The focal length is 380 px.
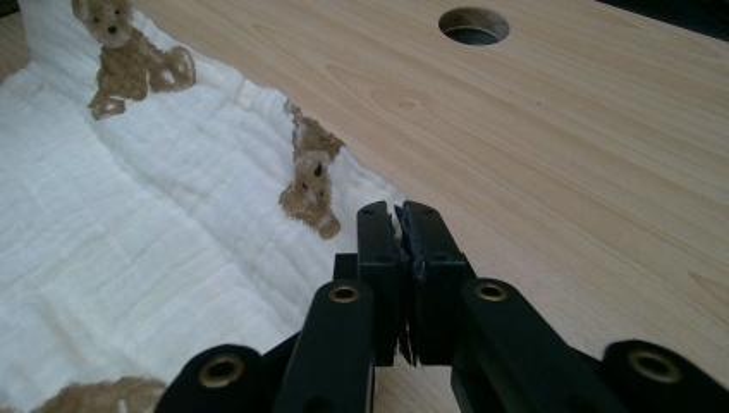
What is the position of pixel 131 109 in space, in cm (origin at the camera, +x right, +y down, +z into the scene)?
(-13.0, -5.4, 20.8)

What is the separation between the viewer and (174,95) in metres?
0.209

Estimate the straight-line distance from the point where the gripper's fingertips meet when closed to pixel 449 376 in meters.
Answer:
0.066

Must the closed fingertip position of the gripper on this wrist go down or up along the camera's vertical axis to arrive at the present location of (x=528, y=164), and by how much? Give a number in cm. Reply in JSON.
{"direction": "up", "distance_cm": 2.8}

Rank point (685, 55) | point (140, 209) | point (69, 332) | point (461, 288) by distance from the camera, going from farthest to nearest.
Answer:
1. point (685, 55)
2. point (140, 209)
3. point (69, 332)
4. point (461, 288)

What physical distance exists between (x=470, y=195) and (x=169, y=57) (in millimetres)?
178

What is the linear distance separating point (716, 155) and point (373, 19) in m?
0.223

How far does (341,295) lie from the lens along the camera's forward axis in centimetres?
7.0

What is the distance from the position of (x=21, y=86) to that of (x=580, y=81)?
0.347 meters

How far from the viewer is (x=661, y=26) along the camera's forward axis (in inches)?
10.37

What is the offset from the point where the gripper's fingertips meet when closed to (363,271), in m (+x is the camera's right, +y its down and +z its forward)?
(-0.009, 0.006, -0.037)

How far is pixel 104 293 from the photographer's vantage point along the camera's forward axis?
15.7cm

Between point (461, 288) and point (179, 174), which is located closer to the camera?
point (461, 288)

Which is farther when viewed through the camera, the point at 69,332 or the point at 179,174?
the point at 179,174

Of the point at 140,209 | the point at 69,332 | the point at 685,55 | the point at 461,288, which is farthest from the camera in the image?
the point at 685,55

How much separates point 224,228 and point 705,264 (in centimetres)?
21.3

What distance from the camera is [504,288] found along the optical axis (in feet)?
0.228

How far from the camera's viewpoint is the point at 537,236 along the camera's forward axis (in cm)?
17.0

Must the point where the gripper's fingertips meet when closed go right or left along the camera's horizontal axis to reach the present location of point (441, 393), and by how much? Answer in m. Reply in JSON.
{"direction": "right", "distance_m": 0.019}

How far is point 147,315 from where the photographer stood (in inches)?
5.97

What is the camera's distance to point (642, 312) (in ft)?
0.492

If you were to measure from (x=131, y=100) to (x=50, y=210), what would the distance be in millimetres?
71

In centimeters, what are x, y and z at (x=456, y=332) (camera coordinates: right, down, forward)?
(1.8, 2.5, 7.4)

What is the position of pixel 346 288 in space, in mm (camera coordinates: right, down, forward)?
(-3, 15, 70)

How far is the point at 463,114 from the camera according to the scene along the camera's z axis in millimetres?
215

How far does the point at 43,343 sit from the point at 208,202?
0.083 m

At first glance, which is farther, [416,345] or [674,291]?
[674,291]
